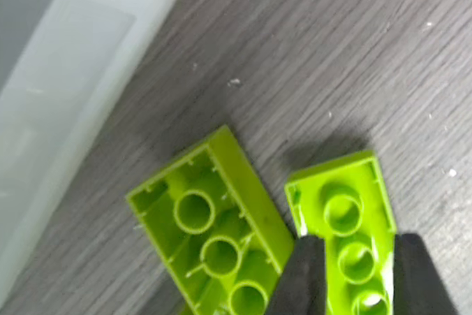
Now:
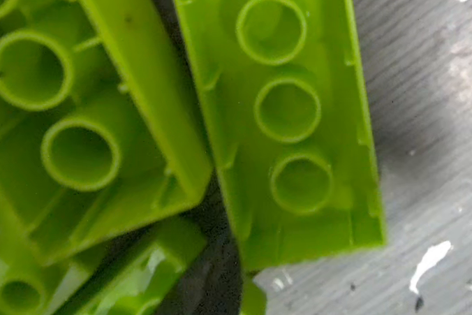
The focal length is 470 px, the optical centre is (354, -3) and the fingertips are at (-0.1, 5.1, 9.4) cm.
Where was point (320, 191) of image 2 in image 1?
[382, 313]
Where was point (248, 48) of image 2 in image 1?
[331, 228]
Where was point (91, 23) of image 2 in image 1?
[249, 226]
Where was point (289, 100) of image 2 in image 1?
[357, 257]
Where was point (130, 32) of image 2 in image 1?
[267, 227]
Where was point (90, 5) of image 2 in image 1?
[249, 217]
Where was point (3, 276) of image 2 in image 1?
out of view
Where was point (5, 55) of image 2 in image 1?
[208, 249]
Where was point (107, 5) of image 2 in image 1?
[256, 215]
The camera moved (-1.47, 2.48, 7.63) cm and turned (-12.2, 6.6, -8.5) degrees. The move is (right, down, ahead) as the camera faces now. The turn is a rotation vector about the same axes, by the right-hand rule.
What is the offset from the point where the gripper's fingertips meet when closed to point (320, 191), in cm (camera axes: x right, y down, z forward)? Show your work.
Match in image 1: (382, 313)
Lens distortion: small, but non-square pixels can throw off triangulation
Estimated depth ≈ 9.7 cm
Right of the camera ≈ -0.7 cm
Down from the camera ≈ 3.7 cm
From the fingertips = (right, down, depth) − fingertips = (-0.7, 3.7, 9.7) − (-0.1, 5.1, 9.4) = (-0.6, -1.4, 0.3) cm
Between the fingers? maybe
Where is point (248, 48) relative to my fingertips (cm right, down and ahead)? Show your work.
Match in image 1: (331, 228)
Lens distortion: small, but non-square pixels can throw off triangulation
Estimated depth ≈ 8.7 cm
Right of the camera = (x − centre x) × depth ÷ focal length = (248 − 354) × 8.7 ÷ 470 = -2.0 cm
Down from the camera = (y − centre y) × depth ÷ focal length = (48 − (-3)) × 8.7 ÷ 470 = 0.9 cm
From the fingertips = (right, down, depth) − fingertips = (-2.0, 0.9, 8.7) − (-0.1, 5.1, 9.4) = (-1.9, -4.2, -0.7) cm
Between the fingers? no
